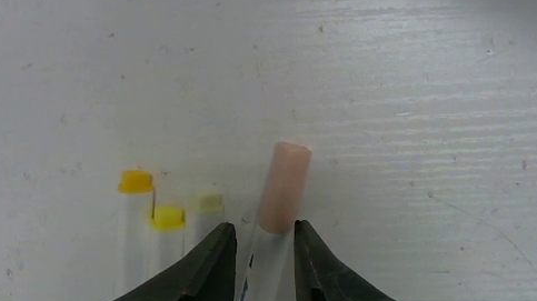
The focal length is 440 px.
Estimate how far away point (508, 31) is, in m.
0.137
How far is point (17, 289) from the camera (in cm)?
17.9
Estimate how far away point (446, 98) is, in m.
0.143
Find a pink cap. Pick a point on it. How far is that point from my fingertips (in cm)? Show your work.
Where the fingertips would meet: at (264, 231), depth ≈ 14.9 cm
Pink cap: at (284, 190), depth ≈ 15.2 cm
Forward = object depth - fingertip depth = 15.2 - 14.9 = 0.3 cm
Right of the fingertips ≈ 0.7 cm
Down from the fingertips ≈ -1.4 cm
Total distance = sqrt(forward^2 + right^2 + down^2) = sqrt(0.3^2 + 0.7^2 + (-1.4)^2) = 1.6 cm
